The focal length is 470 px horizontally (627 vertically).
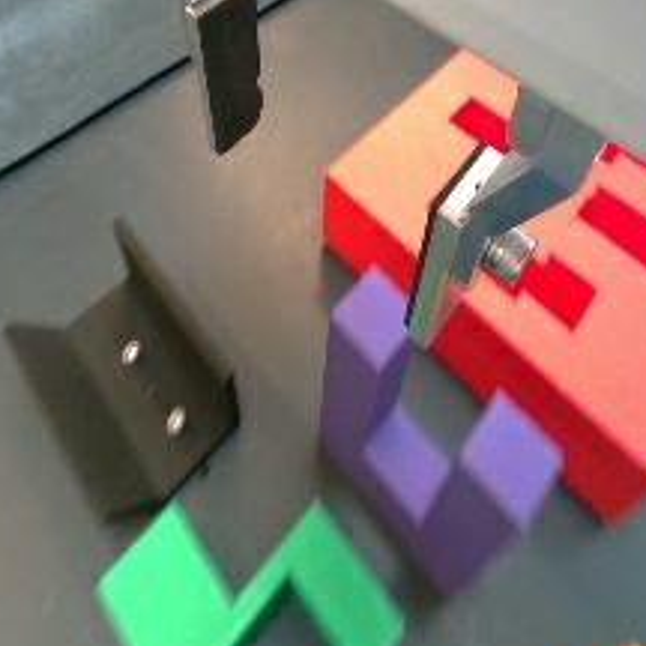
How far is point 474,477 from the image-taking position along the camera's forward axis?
0.602ft

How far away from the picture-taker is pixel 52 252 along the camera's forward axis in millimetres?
342

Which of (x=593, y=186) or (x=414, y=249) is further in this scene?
(x=593, y=186)

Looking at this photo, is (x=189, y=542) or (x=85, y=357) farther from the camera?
(x=85, y=357)

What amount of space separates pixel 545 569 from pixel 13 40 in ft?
1.598

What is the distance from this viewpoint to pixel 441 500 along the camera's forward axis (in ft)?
0.693

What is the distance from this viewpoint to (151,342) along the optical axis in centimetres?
30.5

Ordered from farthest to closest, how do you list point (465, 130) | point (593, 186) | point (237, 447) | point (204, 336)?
point (465, 130) > point (593, 186) > point (237, 447) > point (204, 336)

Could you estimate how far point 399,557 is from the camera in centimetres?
26.3

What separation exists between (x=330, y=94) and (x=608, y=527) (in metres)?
0.339

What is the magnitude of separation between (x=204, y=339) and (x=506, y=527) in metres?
0.165

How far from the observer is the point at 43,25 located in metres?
0.383

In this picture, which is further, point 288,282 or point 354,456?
point 288,282

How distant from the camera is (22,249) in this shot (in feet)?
1.120

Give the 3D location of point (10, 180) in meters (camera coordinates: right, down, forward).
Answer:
(-0.263, -0.090, 0.373)

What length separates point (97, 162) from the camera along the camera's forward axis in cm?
38.6

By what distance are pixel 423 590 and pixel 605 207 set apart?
232 mm

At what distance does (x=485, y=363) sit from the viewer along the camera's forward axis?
0.286m

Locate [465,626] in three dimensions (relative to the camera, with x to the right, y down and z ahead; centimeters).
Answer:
(7.4, 12.0, 25.1)

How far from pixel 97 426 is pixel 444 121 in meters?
0.283

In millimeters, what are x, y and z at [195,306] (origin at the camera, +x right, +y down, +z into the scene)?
(-91, -9, 328)

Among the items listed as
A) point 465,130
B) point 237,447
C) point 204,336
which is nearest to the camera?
point 204,336

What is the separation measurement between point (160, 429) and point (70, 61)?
0.280 m
